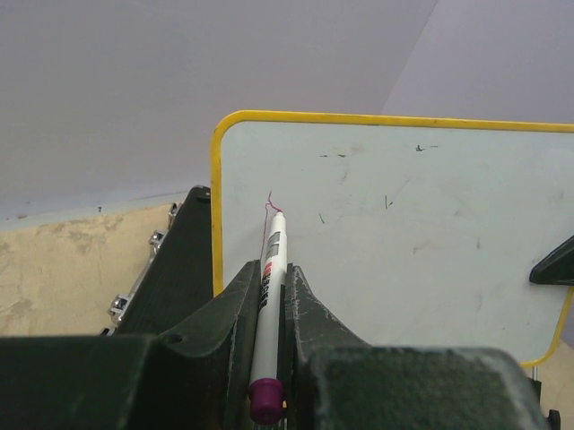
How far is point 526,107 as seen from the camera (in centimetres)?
61.8

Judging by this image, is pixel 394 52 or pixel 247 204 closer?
pixel 247 204

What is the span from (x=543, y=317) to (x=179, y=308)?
320 mm

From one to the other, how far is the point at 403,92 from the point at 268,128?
0.660 metres

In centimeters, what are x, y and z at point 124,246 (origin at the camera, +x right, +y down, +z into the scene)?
(-19.8, 3.4, 40.9)

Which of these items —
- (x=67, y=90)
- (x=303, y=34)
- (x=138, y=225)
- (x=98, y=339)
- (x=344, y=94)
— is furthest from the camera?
(x=344, y=94)

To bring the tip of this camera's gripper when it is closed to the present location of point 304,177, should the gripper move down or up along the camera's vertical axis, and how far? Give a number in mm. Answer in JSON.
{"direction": "up", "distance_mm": 49}

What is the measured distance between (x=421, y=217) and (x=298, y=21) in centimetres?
38.6

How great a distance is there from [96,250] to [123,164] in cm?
12.8

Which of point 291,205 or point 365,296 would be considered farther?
point 365,296

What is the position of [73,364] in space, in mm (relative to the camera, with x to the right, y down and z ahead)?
(-20, 13, 31)

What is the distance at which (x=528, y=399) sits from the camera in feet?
0.107

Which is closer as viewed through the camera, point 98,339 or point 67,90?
point 98,339

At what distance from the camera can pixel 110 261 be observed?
386 millimetres

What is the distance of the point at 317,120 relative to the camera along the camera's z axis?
20.6 centimetres

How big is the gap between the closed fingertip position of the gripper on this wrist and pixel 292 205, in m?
0.080

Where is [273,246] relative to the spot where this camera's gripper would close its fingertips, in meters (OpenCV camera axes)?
(-0.001, -0.010, 0.021)

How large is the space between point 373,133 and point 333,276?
0.100 m

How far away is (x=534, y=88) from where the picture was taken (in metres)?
0.605

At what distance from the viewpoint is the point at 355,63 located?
638 millimetres

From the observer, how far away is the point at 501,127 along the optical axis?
23.4 centimetres

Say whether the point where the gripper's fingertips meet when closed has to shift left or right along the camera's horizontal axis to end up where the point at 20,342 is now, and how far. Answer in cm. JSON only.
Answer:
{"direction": "left", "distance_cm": 1.8}

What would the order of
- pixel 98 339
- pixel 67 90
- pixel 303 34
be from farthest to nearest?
1. pixel 303 34
2. pixel 67 90
3. pixel 98 339

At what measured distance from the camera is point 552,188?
26.3 centimetres

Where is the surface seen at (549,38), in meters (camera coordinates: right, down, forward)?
(0.429, -0.301, 0.578)

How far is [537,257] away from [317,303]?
26.2 centimetres

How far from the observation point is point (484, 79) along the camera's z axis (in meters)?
0.654
